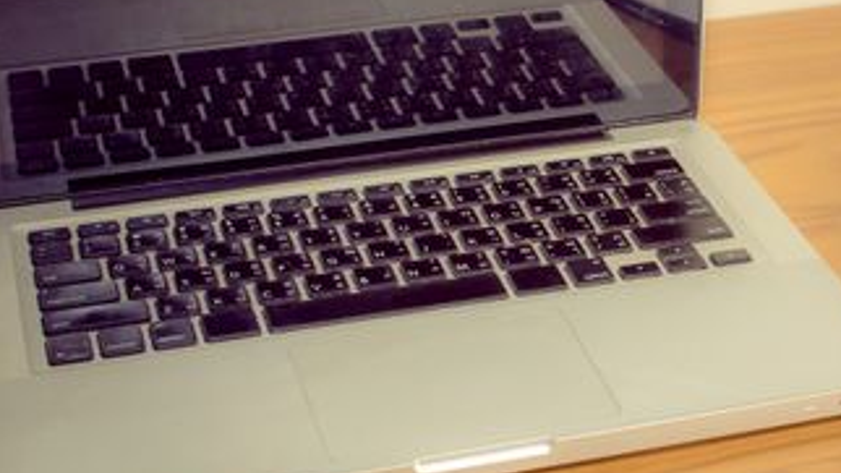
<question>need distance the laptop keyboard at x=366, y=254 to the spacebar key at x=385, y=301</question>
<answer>2.9 cm</answer>
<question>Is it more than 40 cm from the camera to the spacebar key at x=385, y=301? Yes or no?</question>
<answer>yes</answer>
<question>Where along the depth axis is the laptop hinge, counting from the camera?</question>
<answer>99.7 cm</answer>
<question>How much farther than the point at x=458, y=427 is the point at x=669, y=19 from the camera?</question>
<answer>18.4 cm</answer>
